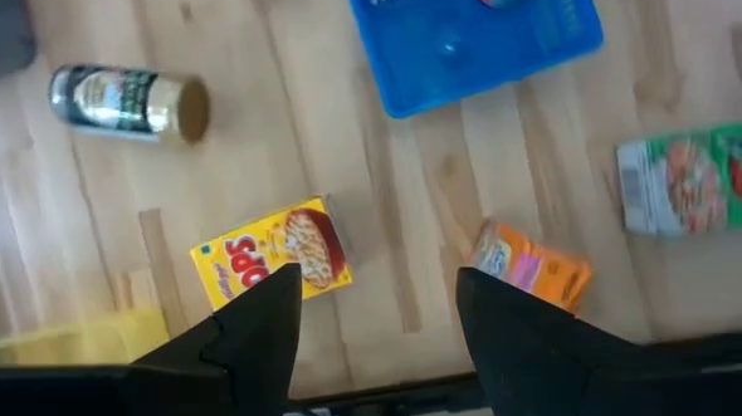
How far is the orange packet at (530, 267) in front of your fingers, counting only the direction they point? Answer in millimeters.
104 mm
sideways move needed to align with the orange packet at (530, 267)? Answer in millimeters.
Right 93 mm
